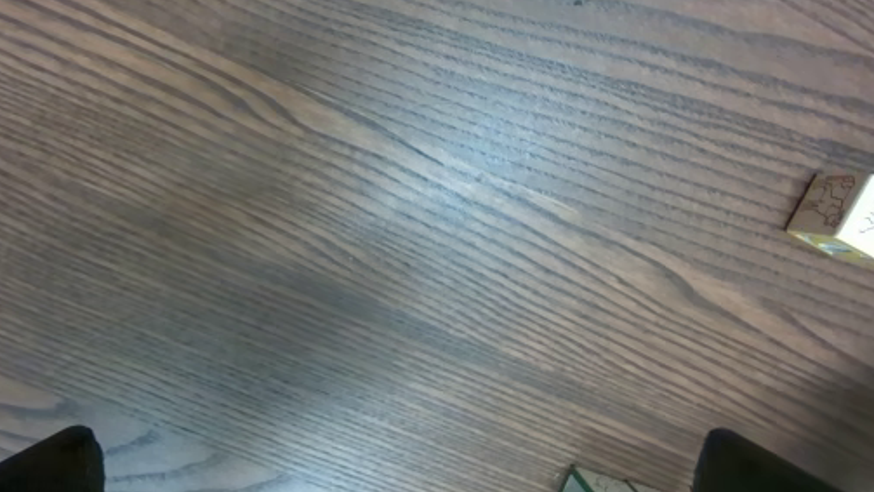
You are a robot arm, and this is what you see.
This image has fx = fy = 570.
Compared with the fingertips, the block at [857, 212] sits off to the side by 7.8 inches right.
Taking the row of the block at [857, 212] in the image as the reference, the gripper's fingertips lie below it.
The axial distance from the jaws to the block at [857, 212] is 5.9 inches.
